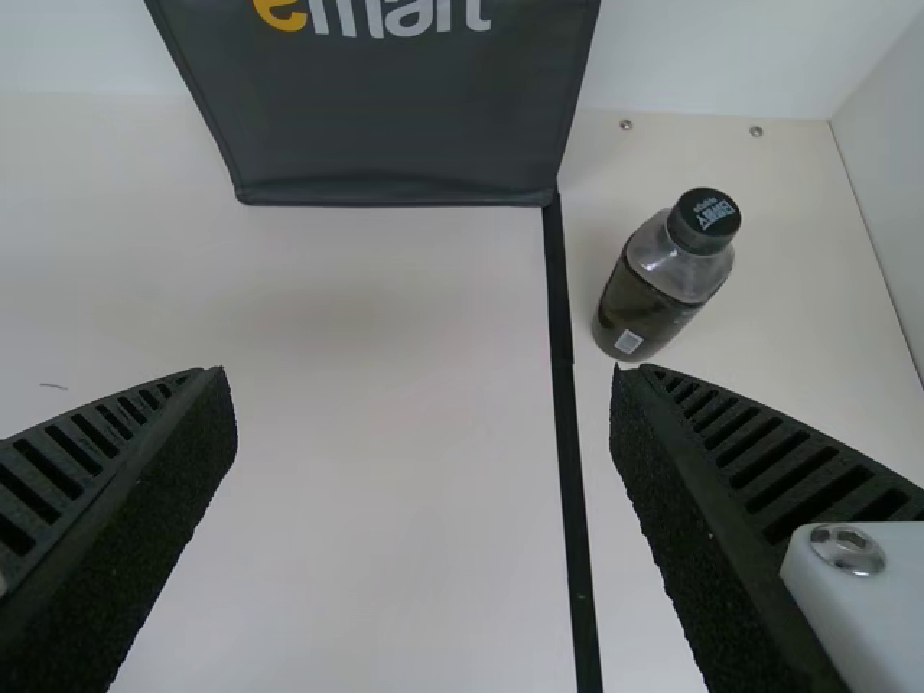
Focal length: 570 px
> How broad is the black bottle cap located at (703, 220)? A rough figure will do.
Approximately 37 millimeters.
> Where along the depth axis is the black bottle cap located at (703, 220), counting from the camera? A rough figure will do.
Approximately 336 millimeters.
